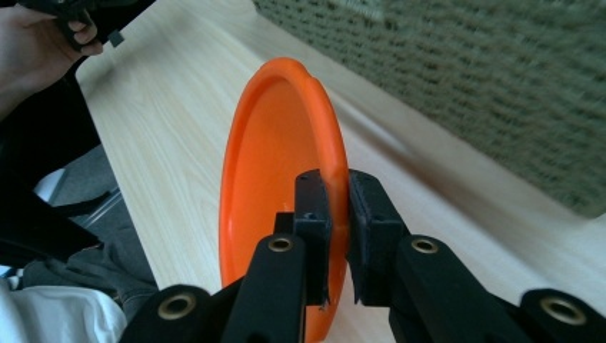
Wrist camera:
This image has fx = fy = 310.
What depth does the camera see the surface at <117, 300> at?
34.2 cm.

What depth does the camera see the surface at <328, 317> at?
10.6 cm.

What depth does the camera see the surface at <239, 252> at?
22.6 cm.

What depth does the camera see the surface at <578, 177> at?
15.5 cm.

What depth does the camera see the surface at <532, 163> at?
17.5 cm.

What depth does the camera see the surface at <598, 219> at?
17.0 cm.

